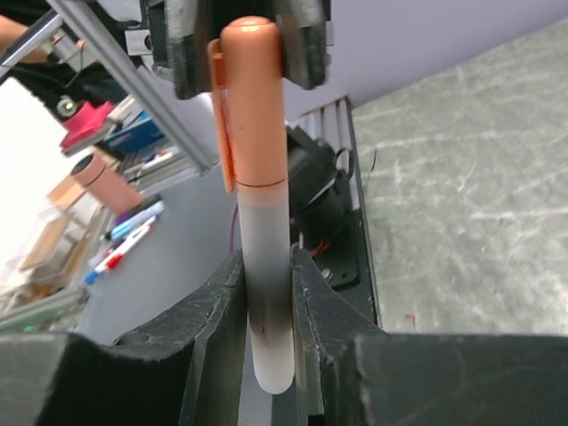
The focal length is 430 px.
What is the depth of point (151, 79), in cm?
72.8
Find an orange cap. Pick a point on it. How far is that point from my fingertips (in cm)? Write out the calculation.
Where the fingertips would meet: at (270, 257), depth ~ 14.9 cm
Orange cap: at (245, 57), depth ~ 9.4 cm
Ahead = object depth - fingertip depth = 9.4 - 14.9 = -5.5 cm
Right of the fingertips ~ -0.4 cm
Down from the fingertips ~ -5.1 cm
Total distance = sqrt(ahead**2 + right**2 + down**2) = sqrt((-5.5)**2 + (-0.4)**2 + (-5.1)**2) = 7.5 cm
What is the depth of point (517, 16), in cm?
64.4
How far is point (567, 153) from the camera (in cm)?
46.4
